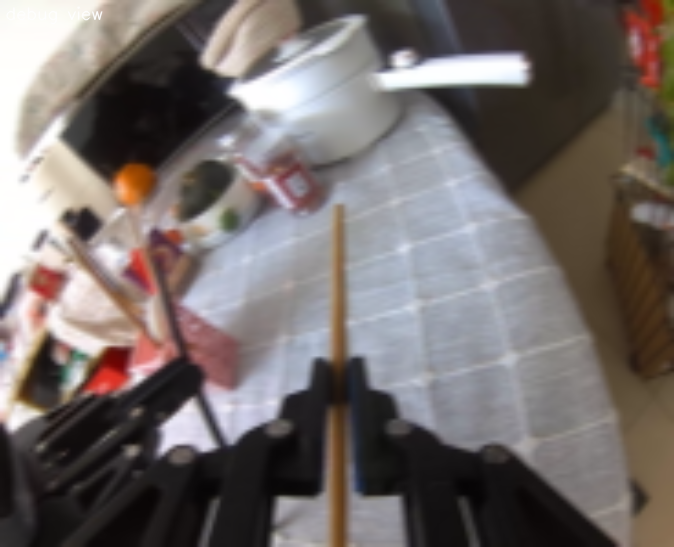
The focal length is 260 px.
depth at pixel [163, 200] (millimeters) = 534
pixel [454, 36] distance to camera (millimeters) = 336
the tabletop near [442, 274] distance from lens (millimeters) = 284
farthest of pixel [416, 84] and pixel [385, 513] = pixel [416, 84]
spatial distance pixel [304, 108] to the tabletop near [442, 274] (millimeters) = 279
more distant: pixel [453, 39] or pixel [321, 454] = pixel [453, 39]
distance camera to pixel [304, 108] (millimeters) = 364
